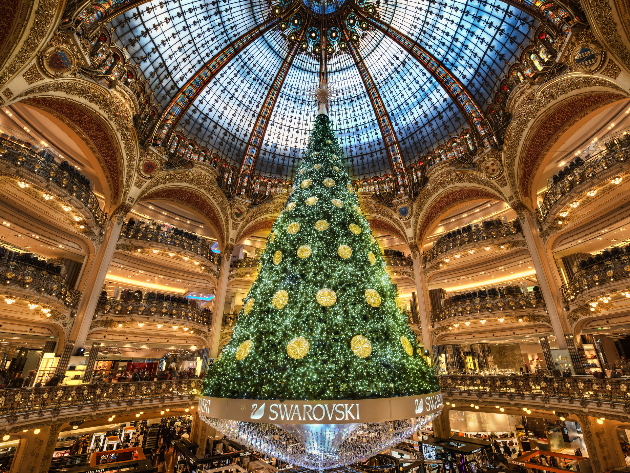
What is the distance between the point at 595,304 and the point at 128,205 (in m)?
25.5

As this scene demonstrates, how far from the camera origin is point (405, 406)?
14.1 ft

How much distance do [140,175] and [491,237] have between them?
73.5 feet

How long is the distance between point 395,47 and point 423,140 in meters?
6.65

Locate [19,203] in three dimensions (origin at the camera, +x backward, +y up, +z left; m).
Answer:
(-14.84, 1.56, 13.85)

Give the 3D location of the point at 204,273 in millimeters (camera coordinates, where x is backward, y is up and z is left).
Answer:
(-22941, -2711, 8148)

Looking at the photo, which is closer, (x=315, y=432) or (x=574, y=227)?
(x=315, y=432)

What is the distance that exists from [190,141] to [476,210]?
73.1 feet

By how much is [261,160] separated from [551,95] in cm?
1919

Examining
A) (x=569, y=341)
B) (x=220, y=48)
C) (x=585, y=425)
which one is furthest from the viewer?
(x=220, y=48)

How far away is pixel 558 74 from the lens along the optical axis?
14111 millimetres

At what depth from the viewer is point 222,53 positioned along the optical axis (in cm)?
1994

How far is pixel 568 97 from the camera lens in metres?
14.4

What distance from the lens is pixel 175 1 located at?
54.7ft

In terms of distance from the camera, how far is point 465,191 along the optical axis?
70.6 feet

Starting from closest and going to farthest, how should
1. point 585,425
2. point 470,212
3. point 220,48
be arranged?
1. point 585,425
2. point 220,48
3. point 470,212

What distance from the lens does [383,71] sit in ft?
71.4

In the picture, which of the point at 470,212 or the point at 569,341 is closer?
the point at 569,341

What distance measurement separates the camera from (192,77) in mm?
19728

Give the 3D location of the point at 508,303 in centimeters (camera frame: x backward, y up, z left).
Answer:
(-1781, -395, -1146)

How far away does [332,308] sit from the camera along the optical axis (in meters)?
5.12

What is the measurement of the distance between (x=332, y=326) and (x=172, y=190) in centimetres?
2026

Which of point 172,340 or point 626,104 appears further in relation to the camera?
point 172,340
